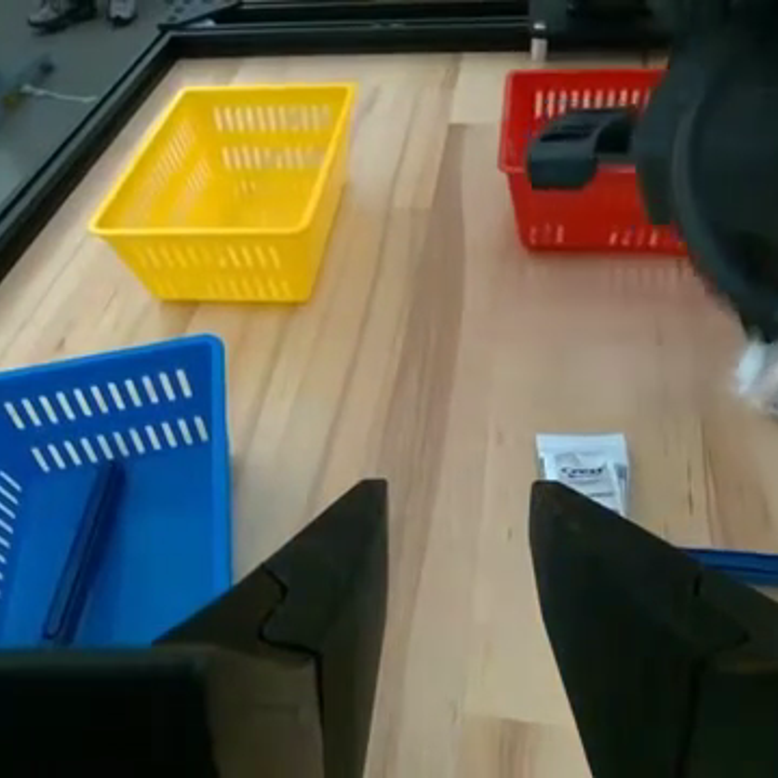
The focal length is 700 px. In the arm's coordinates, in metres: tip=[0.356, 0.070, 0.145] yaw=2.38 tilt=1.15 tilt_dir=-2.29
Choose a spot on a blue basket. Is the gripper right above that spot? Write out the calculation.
Blue basket: at (27, 400)
Where the gripper would land: below the picture
Gap right in the picture ≈ -0.169 m
Gap up in the picture ≈ 0.134 m
Picture right, in the arm's axes = (cos(yaw), sin(yaw)) = (cos(2.38), sin(2.38)) = (-0.724, 0.690)
Picture up, in the arm's axes = (-sin(yaw), cos(yaw)) = (-0.690, -0.724)
Move = gap right · picture right + gap up · picture up = -0.169 · (-0.724, 0.690) + 0.134 · (-0.690, -0.724) = (0.030, -0.214) m
Target = tip + move = (0.356, 0.070) + (0.030, -0.214) = (0.386, -0.144) m
Distance to move = √(0.030² + (-0.214)²) = 0.216 m
Lined up (within 0.02 m)? 0.216 ≥ 0.02, so no
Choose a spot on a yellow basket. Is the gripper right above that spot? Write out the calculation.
Yellow basket: at (243, 98)
Where the gripper would land: below the picture
Gap right in the picture ≈ -0.113 m
Gap up in the picture ≈ 0.373 m
Picture right, in the arm's axes = (cos(yaw), sin(yaw)) = (cos(2.38), sin(2.38)) = (-0.724, 0.690)
Picture up, in the arm's axes = (-sin(yaw), cos(yaw)) = (-0.690, -0.724)
Move = gap right · picture right + gap up · picture up = -0.113 · (-0.724, 0.690) + 0.373 · (-0.690, -0.724) = (-0.176, -0.348) m
Target = tip + move = (0.356, 0.070) + (-0.176, -0.348) = (0.180, -0.278) m
Distance to move = √((-0.176)² + (-0.348)²) = 0.390 m
Lined up (within 0.02 m)? 0.390 ≥ 0.02, so no
